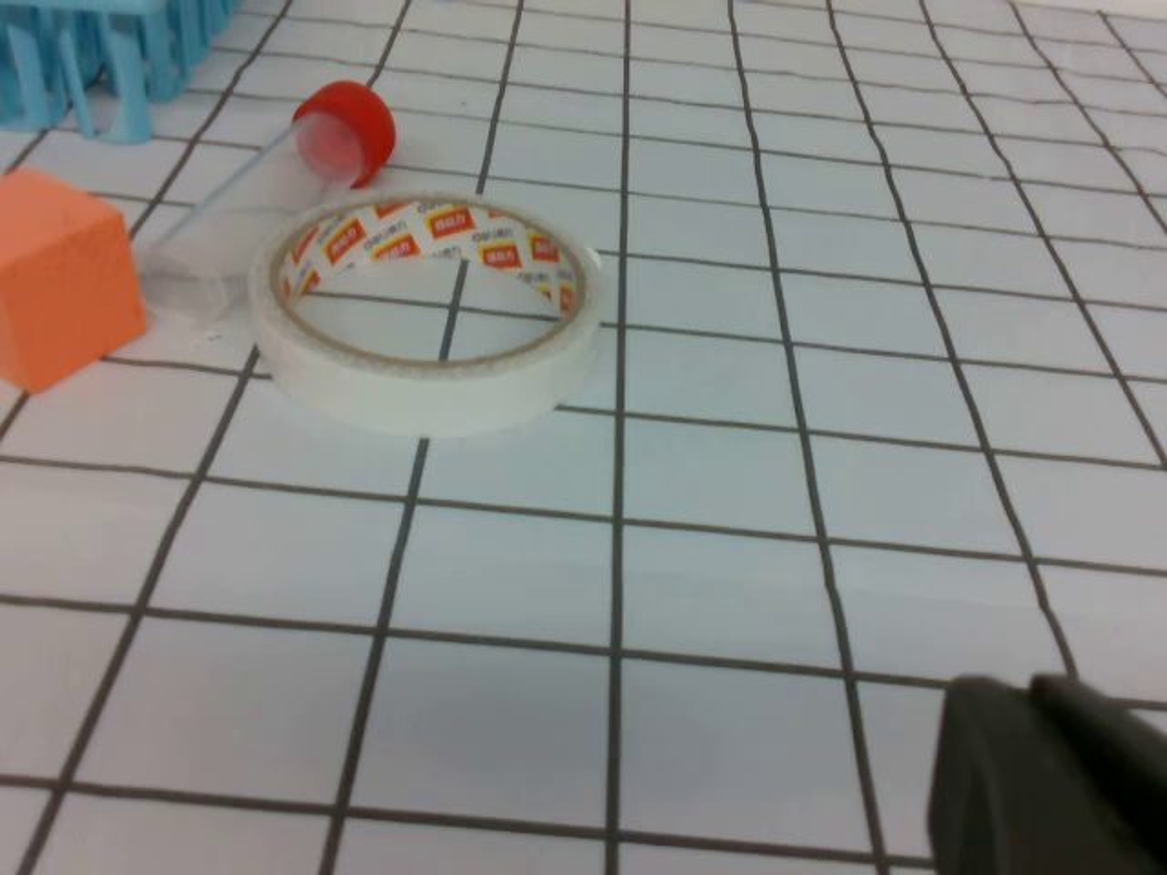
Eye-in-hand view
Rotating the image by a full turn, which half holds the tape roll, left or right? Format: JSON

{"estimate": "left"}

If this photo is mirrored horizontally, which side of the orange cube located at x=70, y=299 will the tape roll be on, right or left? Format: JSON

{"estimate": "left"}

